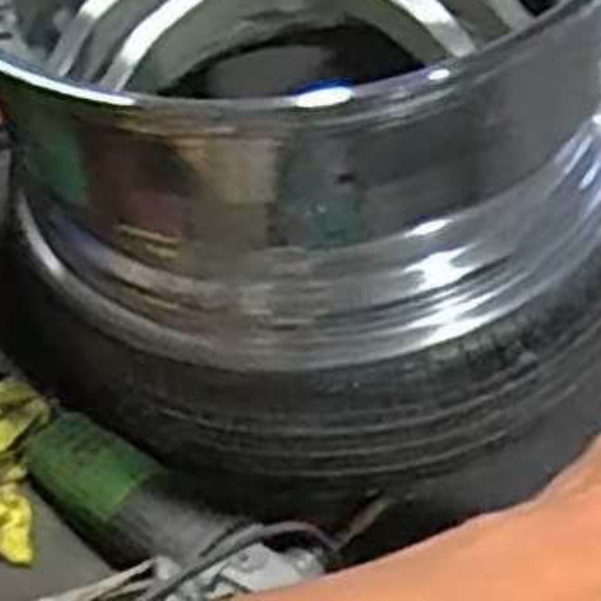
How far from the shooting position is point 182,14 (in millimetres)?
736

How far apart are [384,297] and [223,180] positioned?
0.131 metres

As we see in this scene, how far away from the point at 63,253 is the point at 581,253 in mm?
373

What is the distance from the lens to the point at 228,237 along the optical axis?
0.824 m

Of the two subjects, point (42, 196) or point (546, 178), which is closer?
point (546, 178)

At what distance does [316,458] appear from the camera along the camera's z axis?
2.853ft

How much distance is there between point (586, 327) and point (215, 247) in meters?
0.269

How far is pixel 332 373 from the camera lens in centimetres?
80.8

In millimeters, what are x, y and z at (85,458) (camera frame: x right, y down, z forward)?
(-152, 112, 882)

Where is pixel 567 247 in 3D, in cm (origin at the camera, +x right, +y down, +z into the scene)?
(18.4, -3.6, 81.5)

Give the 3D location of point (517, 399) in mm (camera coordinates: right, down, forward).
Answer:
(151, 69, 832)

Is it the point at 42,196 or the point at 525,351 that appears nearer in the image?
the point at 525,351

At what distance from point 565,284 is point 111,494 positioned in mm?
350

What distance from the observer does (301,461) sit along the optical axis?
87.1 centimetres

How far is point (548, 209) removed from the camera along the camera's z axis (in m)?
0.798

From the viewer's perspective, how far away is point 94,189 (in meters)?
0.858

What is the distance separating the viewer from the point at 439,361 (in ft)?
2.655

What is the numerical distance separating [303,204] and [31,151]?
0.926 ft

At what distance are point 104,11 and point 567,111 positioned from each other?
30.4 centimetres

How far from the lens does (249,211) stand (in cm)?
80.5
